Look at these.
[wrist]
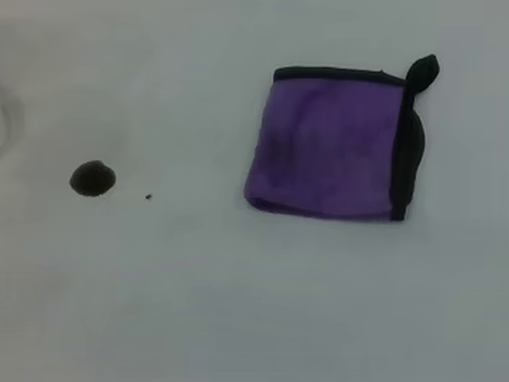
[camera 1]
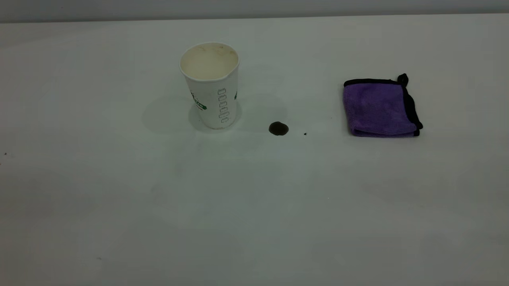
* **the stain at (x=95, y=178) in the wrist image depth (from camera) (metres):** 0.612
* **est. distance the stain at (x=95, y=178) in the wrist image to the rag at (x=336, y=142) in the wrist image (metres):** 0.170
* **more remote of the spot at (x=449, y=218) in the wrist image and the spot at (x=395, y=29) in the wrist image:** spot at (x=395, y=29) in the wrist image
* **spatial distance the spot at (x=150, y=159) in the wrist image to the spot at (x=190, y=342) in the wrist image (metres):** 0.148
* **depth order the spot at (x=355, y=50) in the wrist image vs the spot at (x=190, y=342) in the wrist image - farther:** spot at (x=355, y=50) in the wrist image
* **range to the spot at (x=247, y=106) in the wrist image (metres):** 0.634
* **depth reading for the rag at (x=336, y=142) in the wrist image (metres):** 0.596
